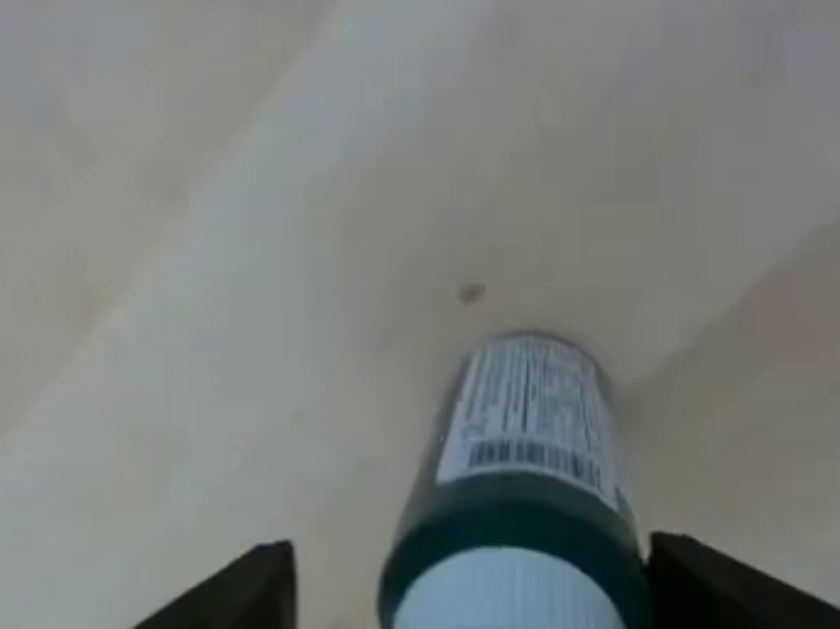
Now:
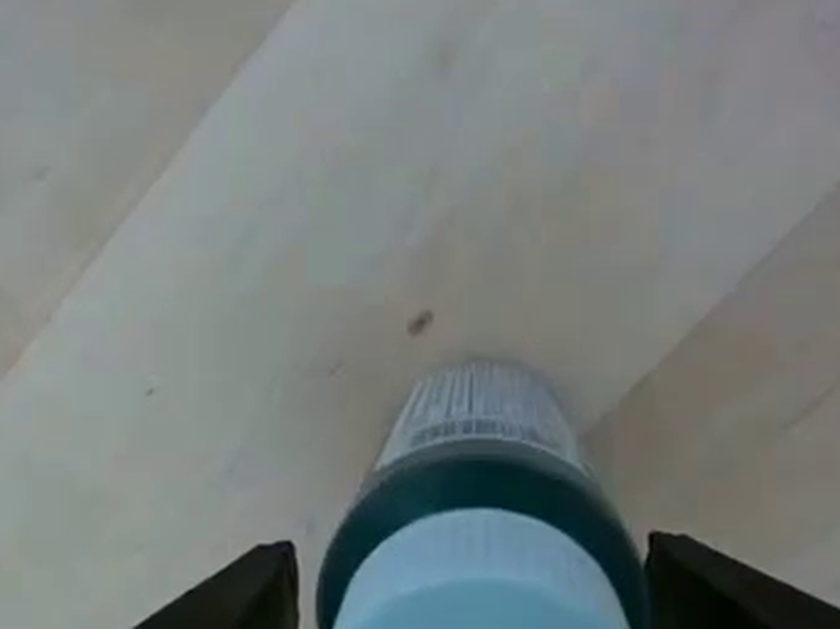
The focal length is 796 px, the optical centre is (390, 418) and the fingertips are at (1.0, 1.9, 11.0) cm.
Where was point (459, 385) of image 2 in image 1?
[516, 379]
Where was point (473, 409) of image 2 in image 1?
[526, 423]
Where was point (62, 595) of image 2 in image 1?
[149, 532]
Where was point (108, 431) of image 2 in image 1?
[187, 389]
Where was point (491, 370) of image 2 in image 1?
[543, 354]
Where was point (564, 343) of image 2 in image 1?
[606, 317]
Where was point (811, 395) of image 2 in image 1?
[838, 374]
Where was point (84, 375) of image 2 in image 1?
[163, 336]
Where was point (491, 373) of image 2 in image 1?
[543, 359]
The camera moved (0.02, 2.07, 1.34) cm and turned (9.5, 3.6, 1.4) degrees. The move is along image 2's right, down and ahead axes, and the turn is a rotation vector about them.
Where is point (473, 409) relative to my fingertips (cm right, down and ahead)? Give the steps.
Same point in image 1: (526, 423)
Lens distortion: small
Corrected for the turn = (526, 423) rotated by (-9.5, -3.6, -1.4) degrees = (478, 553)
Shift in y = 553 - 409 = 144 px
Pixels from centre = 553 - 418 = 135 px
Depth = (focal length * move down - pixels from centre * move ahead) / shift = (796 * 2.07 - 135 * 1.34) / 144 = (1647.72 - 180.9) / 144 = 1466.82 / 144 = 10.2 cm
Right of the camera = (x - centre x) * depth / focal length = (473 - 390) * 10.2 / 796 = 1.1 cm
Down from the camera = (y - centre y) * depth / focal length = (409 - 418) * 10.2 / 796 = -0.1 cm
Offset = (right, down, depth) - fingertips = (1.1, -0.1, 10.2) - (1.0, 1.9, 11.0) = (0.1, -2.0, -0.8) cm
Would the fingertips close on that exact spot? no
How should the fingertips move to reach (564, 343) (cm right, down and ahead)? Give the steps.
Same point in image 1: (606, 317)
Lens distortion: small
Corrected for the turn = (606, 317) rotated by (-9.5, -3.6, -1.4) degrees = (551, 446)
Shift in y = 446 - 343 = 103 px
Pixels from centre = 446 - 418 = 28 px
Depth = (focal length * move down - pixels from centre * move ahead) / shift = (796 * 2.07 - 28 * 1.34) / 103 = (1647.72 - 37.52) / 103 = 1610.2 / 103 = 15.6 cm
Right of the camera = (x - centre x) * depth / focal length = (564 - 390) * 15.6 / 796 = 3.4 cm
Down from the camera = (y - centre y) * depth / focal length = (343 - 418) * 15.6 / 796 = -1.5 cm
Offset = (right, down, depth) - fingertips = (3.4, -1.5, 15.6) - (1.0, 1.9, 11.0) = (2.4, -3.4, 4.6) cm
Would the fingertips close on that exact spot? no
